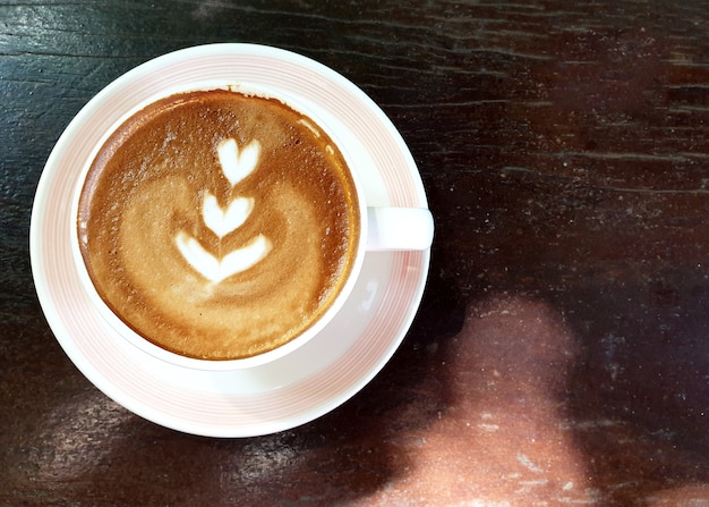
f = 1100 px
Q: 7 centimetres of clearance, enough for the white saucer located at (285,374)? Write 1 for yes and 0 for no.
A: 0
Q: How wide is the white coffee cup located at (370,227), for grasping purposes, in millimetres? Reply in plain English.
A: From the image, the width of the white coffee cup located at (370,227) is estimated at 90 millimetres.
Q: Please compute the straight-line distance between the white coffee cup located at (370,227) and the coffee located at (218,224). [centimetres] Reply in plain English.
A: The actual distance between the white coffee cup located at (370,227) and the coffee located at (218,224) is close to 5.3 centimetres.
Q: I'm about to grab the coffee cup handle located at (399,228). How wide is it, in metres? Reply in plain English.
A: The physical width of the coffee cup handle located at (399,228) comes out to 0.014 metres.
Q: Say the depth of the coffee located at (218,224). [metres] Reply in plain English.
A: Looking through the camera, the coffee located at (218,224) is about 0.378 metres away.
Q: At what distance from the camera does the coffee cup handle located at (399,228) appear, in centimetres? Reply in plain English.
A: The coffee cup handle located at (399,228) appears at a camera distance of 37.7 centimetres.
